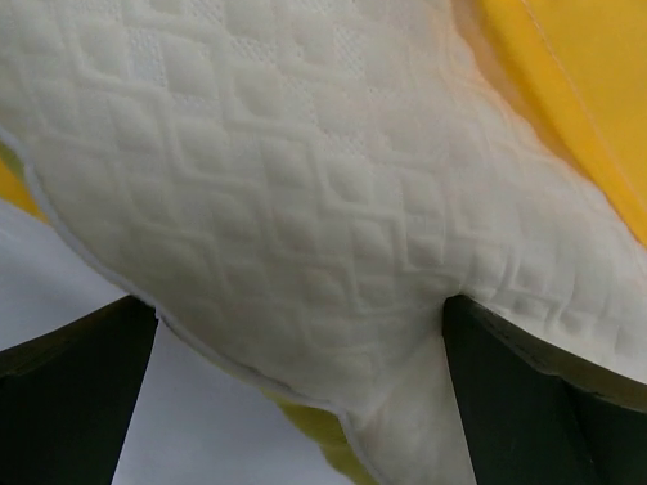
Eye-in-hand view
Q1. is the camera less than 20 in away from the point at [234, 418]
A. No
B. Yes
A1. B

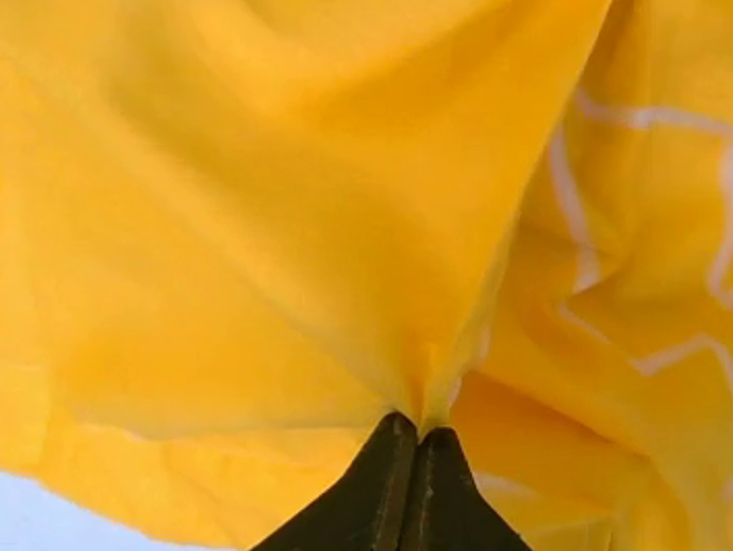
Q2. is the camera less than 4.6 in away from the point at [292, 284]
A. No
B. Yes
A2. A

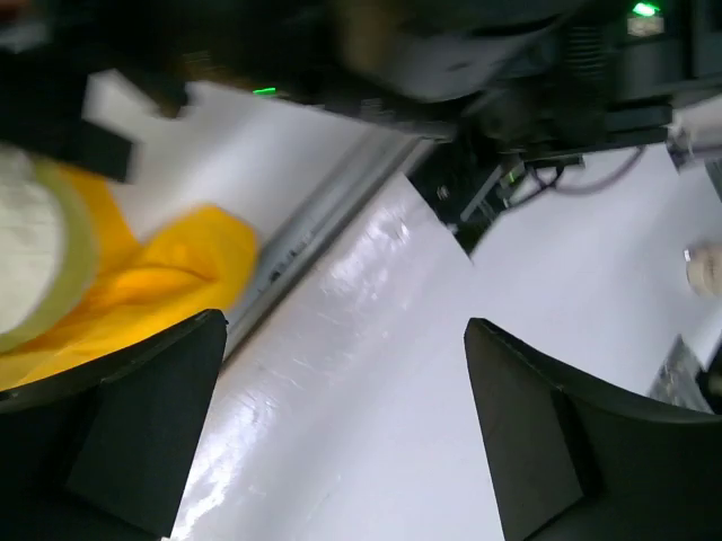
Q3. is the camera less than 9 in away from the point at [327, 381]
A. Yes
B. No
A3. B

